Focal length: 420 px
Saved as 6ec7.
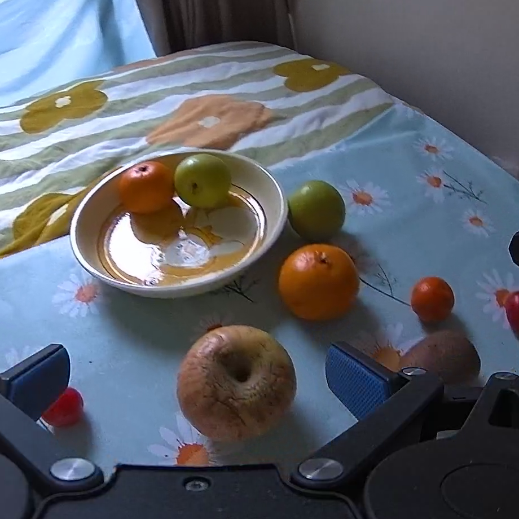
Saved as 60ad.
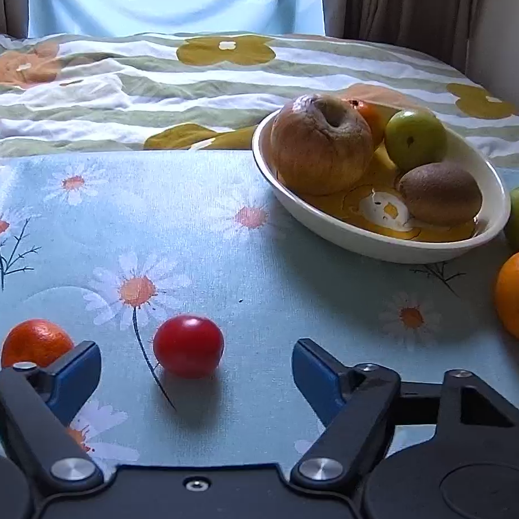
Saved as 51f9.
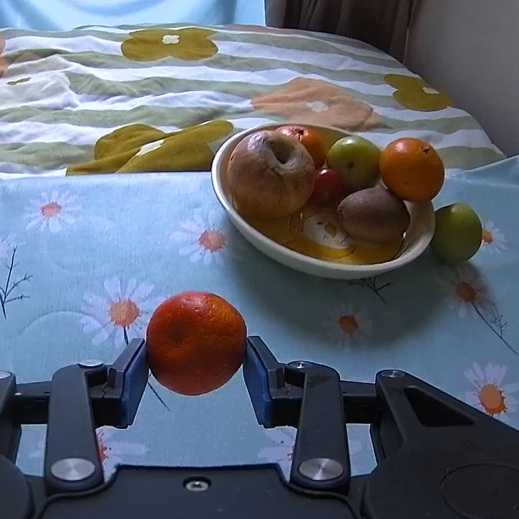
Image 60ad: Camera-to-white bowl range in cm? 21.5 centimeters
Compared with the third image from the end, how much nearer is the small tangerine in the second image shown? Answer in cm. 9.8 centimeters
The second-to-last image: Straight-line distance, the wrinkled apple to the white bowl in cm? 7.4 centimeters
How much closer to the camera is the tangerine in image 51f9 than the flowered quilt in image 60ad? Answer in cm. 78.5 centimeters
